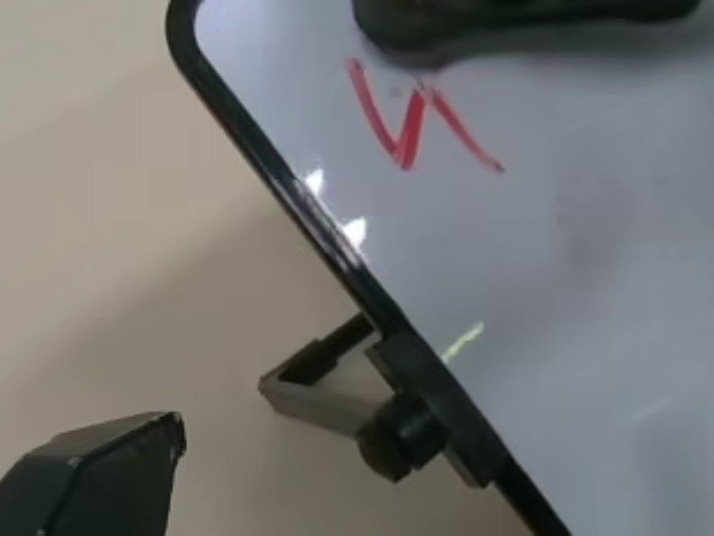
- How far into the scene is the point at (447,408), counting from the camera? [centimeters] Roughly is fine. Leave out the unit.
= 15
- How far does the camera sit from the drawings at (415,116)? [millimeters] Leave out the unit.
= 168
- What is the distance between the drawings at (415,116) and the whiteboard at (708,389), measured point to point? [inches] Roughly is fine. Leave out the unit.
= 3
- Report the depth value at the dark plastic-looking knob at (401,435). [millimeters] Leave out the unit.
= 152
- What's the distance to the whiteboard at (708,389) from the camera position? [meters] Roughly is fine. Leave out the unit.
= 0.16
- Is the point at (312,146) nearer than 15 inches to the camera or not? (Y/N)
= Y.
